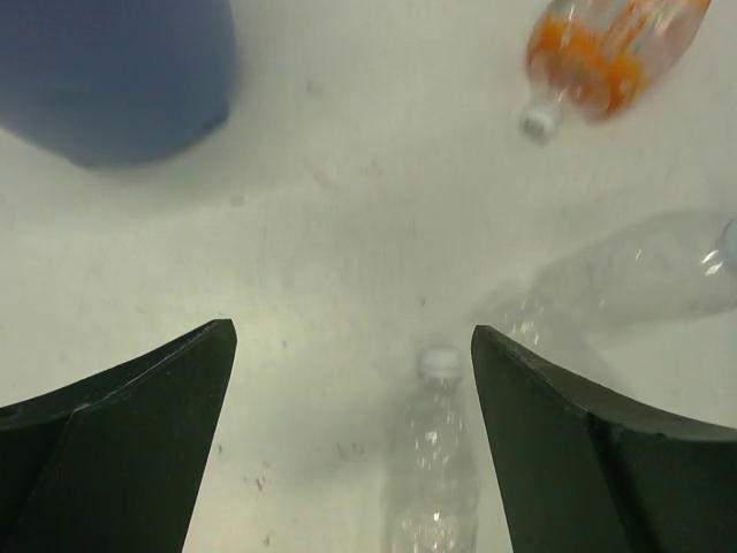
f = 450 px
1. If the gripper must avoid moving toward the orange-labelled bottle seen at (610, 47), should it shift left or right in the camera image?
left
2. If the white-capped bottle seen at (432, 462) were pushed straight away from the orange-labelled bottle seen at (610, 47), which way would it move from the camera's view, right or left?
left
